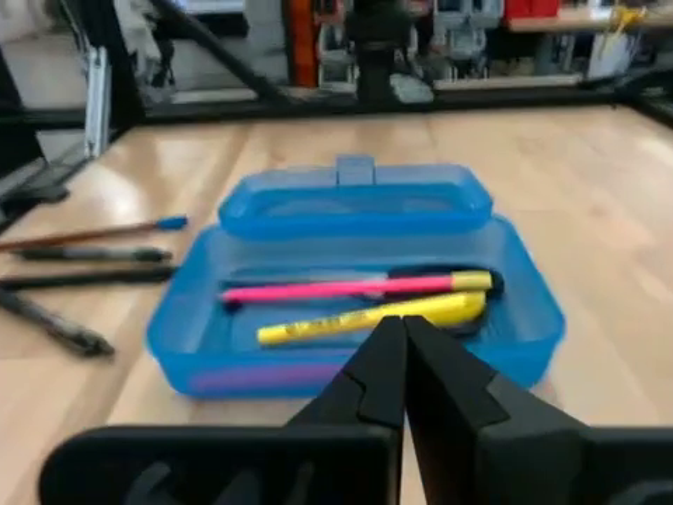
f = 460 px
Operator: Camera distance of the pink pen at x=342, y=292 in m? A rough figure will do.
Robot: It's 0.30 meters away.
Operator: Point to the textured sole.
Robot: The camera can't see the textured sole from here.
